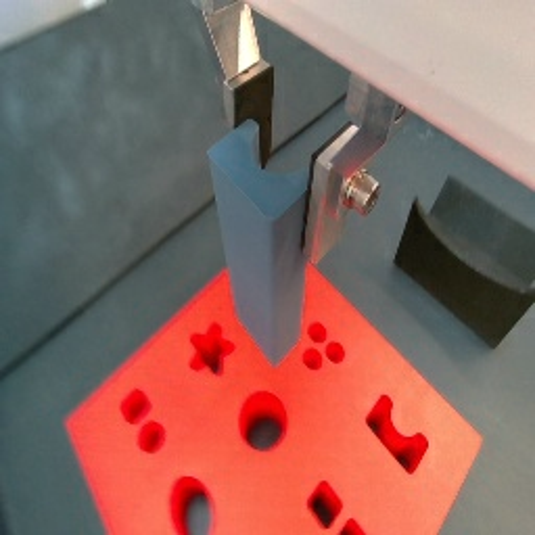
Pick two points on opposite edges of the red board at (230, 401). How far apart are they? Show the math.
True size ~ 29.1 cm
Endpoints: (84, 401), (446, 401)
Size in the image = 446 - 84 = 362 px
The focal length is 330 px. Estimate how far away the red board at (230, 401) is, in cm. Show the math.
Distance = focal length * true size / size in the image = 330 * 29.1 / 362 = 26.5 cm
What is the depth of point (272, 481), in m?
0.233
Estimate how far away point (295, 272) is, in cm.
14.9
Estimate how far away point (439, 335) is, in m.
0.337
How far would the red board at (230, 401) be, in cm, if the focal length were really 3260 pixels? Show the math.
Distance = focal length * true size / size in the image = 3260 * 29.1 / 362 = 262.1 cm
